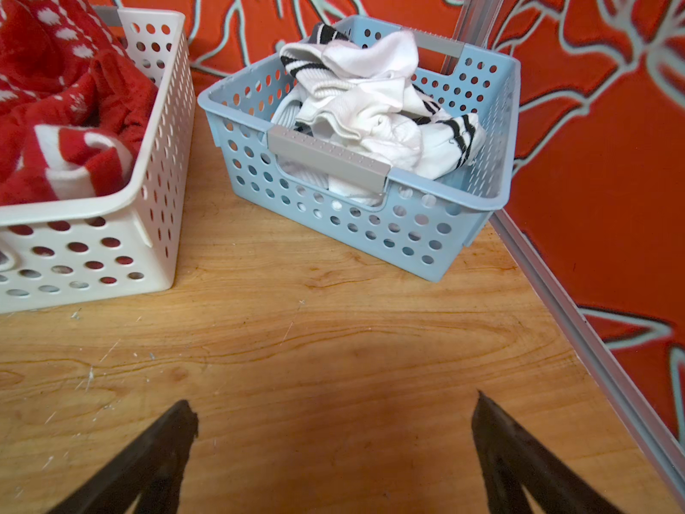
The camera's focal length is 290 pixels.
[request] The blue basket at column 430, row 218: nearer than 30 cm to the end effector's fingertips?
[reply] yes
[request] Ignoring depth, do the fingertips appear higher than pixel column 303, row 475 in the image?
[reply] yes
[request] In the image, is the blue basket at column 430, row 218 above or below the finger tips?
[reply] above
